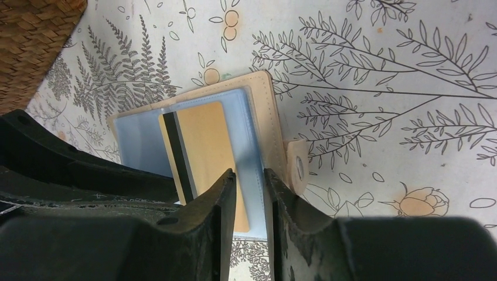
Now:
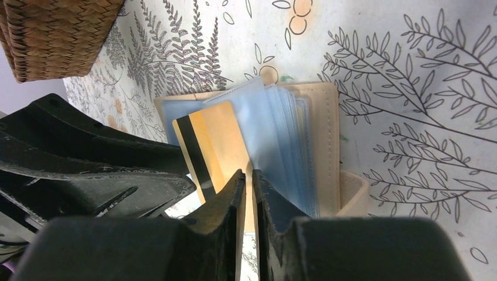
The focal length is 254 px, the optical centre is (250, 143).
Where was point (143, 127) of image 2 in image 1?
[91, 153]
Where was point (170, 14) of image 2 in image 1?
[119, 39]
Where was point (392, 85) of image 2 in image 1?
[301, 65]
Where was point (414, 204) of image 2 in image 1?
[332, 152]
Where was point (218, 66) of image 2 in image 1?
[167, 77]
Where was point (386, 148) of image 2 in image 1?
[305, 113]
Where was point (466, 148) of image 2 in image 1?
[353, 99]
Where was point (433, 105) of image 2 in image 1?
[328, 74]
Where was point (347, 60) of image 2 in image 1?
[268, 53]
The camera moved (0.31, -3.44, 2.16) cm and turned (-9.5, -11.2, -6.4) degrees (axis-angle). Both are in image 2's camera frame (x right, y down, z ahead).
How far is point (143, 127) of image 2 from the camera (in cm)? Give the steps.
In image 1: (91, 153)
Lens distortion: small
With the camera's turn undone = (91, 153) rotated by (9.5, 11.2, 6.4) degrees = (154, 98)
Parallax in y = 98 - 127 = -29 px
Pixels from centre = 98 - 143 = -45 px
Depth = (focal length * move down - pixels from centre * move ahead) / parallax = (254 * (-3.44) - (-45) * 2.16) / (-29) = (-873.76 - (-97.2)) / (-29) = -776.56 / (-29) = 26.8 cm
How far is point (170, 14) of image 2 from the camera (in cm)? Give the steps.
In image 1: (119, 39)
Lens distortion: small
With the camera's turn undone = (119, 39) rotated by (9.5, 11.2, 6.4) degrees = (183, -16)
Parallax in y = -16 - 14 = -30 px
Pixels from centre = -16 - 143 = -159 px
Depth = (focal length * move down - pixels from centre * move ahead) / parallax = (254 * (-3.44) - (-159) * 2.16) / (-30) = (-873.76 - (-343.44)) / (-30) = -530.32 / (-30) = 17.7 cm
